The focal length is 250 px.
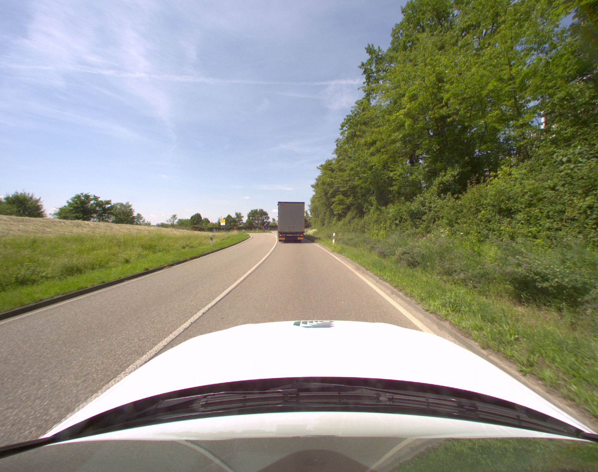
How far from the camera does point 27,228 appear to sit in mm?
12165

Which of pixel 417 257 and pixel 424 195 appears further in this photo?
pixel 424 195

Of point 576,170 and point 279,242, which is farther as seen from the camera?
point 279,242

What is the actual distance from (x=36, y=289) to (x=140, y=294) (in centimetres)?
241

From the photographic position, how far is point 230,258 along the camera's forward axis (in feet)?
42.3

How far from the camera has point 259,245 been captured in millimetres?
22355

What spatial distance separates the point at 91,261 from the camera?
33.1 ft

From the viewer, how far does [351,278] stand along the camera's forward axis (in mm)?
7299

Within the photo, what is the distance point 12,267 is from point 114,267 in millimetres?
2302

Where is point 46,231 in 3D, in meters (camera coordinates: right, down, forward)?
(-12.40, -0.25, 12.78)

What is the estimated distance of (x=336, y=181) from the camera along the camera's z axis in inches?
1341

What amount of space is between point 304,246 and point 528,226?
51.3 ft

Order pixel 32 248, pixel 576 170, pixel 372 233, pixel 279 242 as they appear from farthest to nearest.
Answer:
pixel 279 242 → pixel 372 233 → pixel 32 248 → pixel 576 170

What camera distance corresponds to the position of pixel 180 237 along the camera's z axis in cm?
2070

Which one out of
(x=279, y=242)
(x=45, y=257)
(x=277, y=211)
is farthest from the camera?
(x=279, y=242)

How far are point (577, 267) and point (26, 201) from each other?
6116cm

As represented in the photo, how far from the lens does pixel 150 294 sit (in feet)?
20.3

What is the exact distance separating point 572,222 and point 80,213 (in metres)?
80.9

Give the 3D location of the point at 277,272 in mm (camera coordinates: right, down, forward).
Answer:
(-706, 1244, 8556)

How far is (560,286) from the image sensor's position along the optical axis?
378 cm

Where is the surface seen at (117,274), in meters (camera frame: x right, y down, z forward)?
(-5.77, 1.21, 8.21)

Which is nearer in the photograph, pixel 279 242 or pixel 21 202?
pixel 279 242

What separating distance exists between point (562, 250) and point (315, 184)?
140 ft
